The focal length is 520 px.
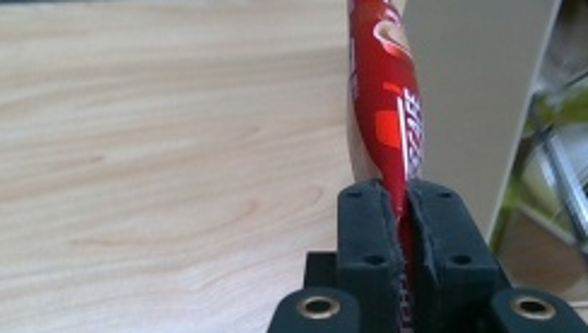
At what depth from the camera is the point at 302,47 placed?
43.2 cm

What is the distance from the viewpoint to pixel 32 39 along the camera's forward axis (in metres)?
0.38

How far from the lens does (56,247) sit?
0.27 meters

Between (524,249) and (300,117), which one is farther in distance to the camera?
(300,117)

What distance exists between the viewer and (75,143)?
12.65 inches

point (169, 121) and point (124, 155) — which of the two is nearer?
point (124, 155)

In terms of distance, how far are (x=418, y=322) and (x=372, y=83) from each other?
0.07 m

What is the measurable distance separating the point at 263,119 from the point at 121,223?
12.1 cm

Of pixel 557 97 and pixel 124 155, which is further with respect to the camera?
pixel 124 155

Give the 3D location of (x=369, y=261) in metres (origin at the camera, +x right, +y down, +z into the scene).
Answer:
(0.012, 0.015, 0.080)

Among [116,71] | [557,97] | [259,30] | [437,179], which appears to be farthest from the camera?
[259,30]

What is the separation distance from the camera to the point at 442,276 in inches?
2.98

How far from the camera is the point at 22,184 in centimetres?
29.5

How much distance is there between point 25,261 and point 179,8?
0.25 meters

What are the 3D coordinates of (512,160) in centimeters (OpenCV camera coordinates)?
(9.5, -0.3, 21.9)

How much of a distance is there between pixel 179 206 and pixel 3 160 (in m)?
0.10

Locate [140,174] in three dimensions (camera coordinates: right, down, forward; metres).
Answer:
(-0.088, 0.005, 0.311)

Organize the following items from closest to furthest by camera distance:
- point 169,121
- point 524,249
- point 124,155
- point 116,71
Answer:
point 524,249
point 124,155
point 169,121
point 116,71

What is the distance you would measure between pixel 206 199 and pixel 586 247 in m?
0.20

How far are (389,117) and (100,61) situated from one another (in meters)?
0.31

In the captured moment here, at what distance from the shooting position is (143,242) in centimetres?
27.9

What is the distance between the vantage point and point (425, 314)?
0.265 feet

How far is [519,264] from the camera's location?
246 millimetres
